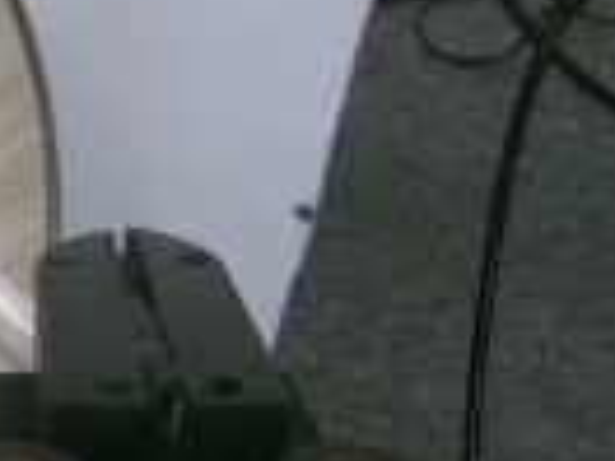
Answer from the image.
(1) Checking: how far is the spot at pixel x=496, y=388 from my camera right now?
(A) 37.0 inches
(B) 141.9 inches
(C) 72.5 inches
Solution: (A) 37.0 inches
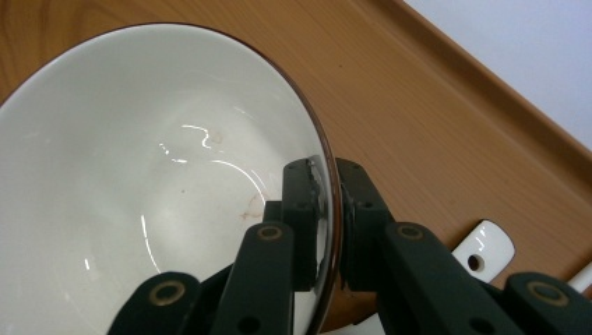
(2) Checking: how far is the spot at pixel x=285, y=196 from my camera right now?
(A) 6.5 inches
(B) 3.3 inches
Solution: (B) 3.3 inches
